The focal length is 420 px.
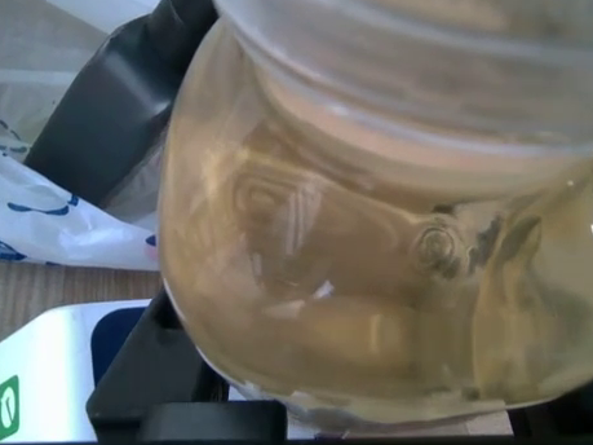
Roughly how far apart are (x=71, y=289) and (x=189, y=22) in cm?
12.9

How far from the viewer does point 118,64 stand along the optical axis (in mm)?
158

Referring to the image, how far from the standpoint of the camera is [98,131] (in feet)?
0.555

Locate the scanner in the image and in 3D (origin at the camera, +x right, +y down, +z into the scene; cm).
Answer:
(41, 375), at (-8.2, 5.0, 13.8)

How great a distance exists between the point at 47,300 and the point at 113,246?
4.9 cm

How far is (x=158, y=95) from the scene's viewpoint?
16.0 centimetres

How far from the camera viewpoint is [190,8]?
155mm

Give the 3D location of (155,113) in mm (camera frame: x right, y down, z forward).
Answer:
(-54, -42, 162)

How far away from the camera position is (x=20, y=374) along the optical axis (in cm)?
14.4

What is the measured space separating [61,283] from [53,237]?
0.127ft

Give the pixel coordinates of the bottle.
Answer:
[420, 247]

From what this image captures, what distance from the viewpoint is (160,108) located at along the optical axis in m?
0.162

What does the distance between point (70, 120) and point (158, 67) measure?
0.043 m

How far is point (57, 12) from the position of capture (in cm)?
24.6

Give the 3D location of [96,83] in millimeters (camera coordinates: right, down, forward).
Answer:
(-77, -53, 161)

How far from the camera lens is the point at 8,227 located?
0.528 ft
